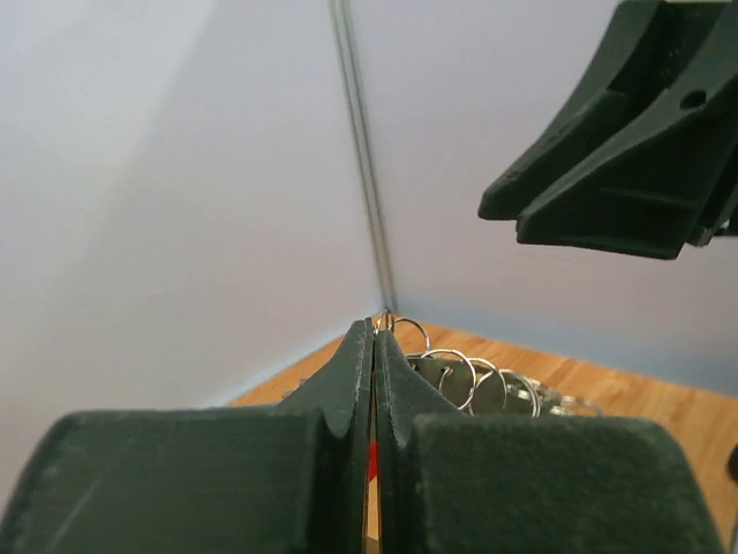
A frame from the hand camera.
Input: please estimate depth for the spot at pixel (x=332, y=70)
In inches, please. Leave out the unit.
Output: 36
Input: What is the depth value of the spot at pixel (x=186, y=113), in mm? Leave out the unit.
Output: 727
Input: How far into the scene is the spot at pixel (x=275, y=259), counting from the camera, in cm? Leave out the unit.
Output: 88
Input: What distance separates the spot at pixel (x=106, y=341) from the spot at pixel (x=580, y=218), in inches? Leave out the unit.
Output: 28
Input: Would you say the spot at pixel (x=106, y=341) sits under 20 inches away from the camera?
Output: nope
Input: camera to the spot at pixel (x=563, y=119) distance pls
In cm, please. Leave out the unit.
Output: 20
